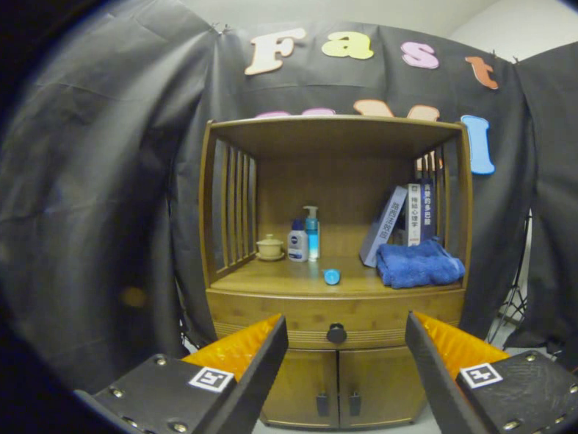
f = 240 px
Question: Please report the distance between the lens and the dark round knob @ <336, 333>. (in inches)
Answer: 14.8 inches

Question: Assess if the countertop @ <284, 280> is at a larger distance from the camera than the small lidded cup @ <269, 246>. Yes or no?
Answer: no

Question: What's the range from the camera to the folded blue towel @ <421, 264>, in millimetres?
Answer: 403 millimetres

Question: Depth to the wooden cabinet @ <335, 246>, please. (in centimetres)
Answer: 77.9 centimetres

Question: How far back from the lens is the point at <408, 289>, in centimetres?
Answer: 40.3 centimetres

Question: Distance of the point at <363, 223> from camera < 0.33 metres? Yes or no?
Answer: no

